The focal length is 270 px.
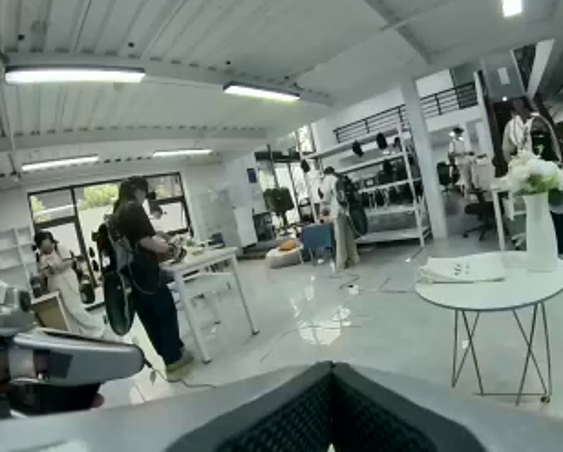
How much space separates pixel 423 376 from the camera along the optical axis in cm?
120.5

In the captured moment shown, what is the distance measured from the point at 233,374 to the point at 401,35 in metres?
3.66

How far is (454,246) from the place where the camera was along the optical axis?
3135 mm

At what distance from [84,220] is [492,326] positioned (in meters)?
6.19

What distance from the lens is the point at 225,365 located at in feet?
6.26

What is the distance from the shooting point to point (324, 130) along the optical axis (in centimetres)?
521.9

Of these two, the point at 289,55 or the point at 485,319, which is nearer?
the point at 485,319

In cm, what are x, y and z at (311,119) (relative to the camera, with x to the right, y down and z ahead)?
(51.7, -194.7, 488.0)

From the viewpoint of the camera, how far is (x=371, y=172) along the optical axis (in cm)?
418.5

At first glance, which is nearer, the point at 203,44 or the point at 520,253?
the point at 520,253

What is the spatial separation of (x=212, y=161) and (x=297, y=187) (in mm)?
1673

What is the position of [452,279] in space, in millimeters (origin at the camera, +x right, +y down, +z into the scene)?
(526, 168, 750)

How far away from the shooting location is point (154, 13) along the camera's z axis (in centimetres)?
193.9

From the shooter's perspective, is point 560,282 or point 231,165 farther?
point 231,165

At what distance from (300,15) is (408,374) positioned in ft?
10.07

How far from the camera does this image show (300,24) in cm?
247.1

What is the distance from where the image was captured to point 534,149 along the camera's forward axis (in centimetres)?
172.2

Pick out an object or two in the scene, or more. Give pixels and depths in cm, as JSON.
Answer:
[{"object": "table", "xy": [516, 293], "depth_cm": 53.8}]
